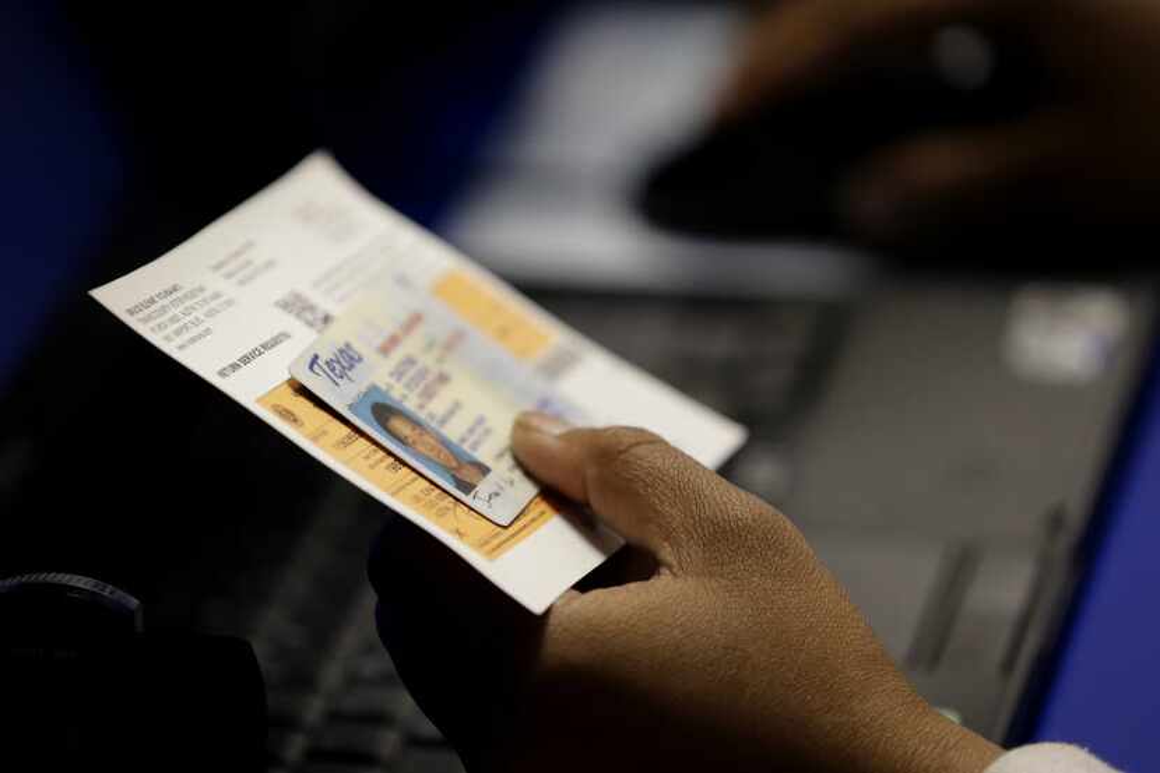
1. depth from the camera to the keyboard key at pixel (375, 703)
Around 0.493 metres.
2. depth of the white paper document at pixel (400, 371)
Around 0.457 metres.
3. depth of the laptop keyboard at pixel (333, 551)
Around 0.528 metres.
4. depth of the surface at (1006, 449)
Around 0.591 metres.
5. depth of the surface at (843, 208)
Around 0.682 metres.
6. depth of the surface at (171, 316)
Around 0.432 metres.
